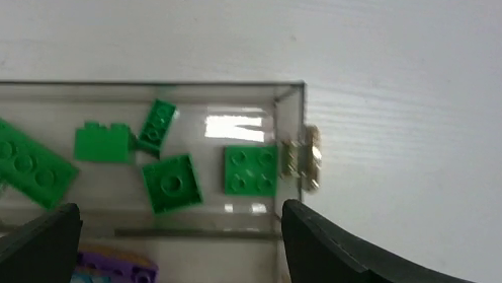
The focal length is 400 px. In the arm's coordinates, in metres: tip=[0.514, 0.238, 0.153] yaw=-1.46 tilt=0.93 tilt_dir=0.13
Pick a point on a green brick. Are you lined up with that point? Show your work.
Green brick: at (98, 144)
Spot straight below the gripper: (189, 197)
Error right in the image ≈ -0.053 m
Error up in the image ≈ 0.033 m
Image right, in the arm's axes = (cos(yaw), sin(yaw)) = (cos(-1.46), sin(-1.46)) = (0.111, -0.994)
Image up, in the arm's axes = (-sin(yaw), cos(yaw)) = (0.994, 0.111)
Move = error right * image right + error up * image up = -0.053 * (0.111, -0.994) + 0.033 * (0.994, 0.111) = (0.027, 0.056) m
Goal = tip + move = (0.514, 0.238) + (0.027, 0.056) = (0.541, 0.294) m
Distance to move = sqrt(0.027^2 + 0.056^2) = 0.062 m
Lined up (within 0.02 m)? 0.062 >= 0.02, so no
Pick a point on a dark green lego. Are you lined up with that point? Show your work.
Dark green lego: at (249, 165)
Spot straight below the gripper: (189, 197)
Error right in the image ≈ 0.037 m
Error up in the image ≈ 0.020 m
Image right, in the arm's axes = (cos(yaw), sin(yaw)) = (cos(-1.46), sin(-1.46)) = (0.111, -0.994)
Image up, in the arm's axes = (-sin(yaw), cos(yaw)) = (0.994, 0.111)
Move = error right * image right + error up * image up = 0.037 * (0.111, -0.994) + 0.020 * (0.994, 0.111) = (0.024, -0.035) m
Goal = tip + move = (0.514, 0.238) + (0.024, -0.035) = (0.538, 0.203) m
Distance to move = sqrt(0.024^2 + (-0.035)^2) = 0.042 m
Lined up (within 0.02 m)? 0.042 >= 0.02, so no
